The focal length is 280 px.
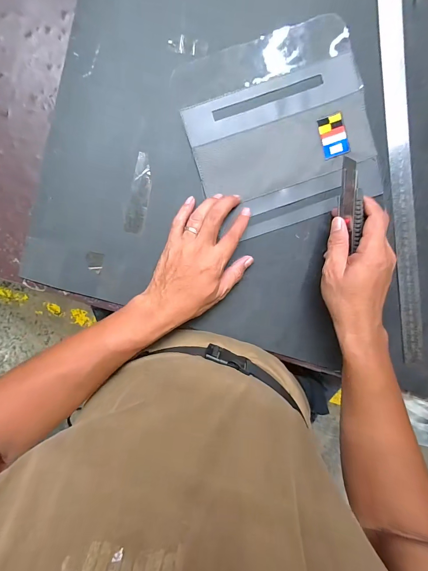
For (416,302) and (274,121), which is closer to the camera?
(274,121)

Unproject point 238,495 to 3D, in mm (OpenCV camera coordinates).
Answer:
(17, 149, 199)

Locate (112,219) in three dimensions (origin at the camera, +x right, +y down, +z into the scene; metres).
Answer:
(-0.132, -0.086, 0.365)

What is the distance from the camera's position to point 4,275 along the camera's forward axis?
0.378m

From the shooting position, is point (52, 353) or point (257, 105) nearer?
point (52, 353)

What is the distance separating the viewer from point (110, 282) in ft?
1.241

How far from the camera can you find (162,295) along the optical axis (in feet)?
1.086

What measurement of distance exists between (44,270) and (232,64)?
35.5 centimetres

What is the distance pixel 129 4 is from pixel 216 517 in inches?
20.07

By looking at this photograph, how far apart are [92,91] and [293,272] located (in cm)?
33.9

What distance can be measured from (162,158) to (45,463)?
33.3 cm

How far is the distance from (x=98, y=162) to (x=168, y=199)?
0.097 metres

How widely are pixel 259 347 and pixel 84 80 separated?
1.320 feet

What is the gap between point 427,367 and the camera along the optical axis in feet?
1.345

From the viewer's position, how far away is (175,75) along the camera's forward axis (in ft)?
1.122

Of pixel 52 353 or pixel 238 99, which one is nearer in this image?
pixel 52 353

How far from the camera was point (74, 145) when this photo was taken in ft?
1.143

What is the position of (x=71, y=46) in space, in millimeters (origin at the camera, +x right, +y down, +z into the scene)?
(-170, -286, 336)

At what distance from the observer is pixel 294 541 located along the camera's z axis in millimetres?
185

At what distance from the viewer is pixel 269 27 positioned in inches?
13.17

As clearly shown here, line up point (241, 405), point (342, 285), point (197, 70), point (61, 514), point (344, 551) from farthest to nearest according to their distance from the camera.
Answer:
point (197, 70)
point (342, 285)
point (241, 405)
point (344, 551)
point (61, 514)

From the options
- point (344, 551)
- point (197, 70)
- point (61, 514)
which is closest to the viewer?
point (61, 514)

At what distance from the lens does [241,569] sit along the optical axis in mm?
162
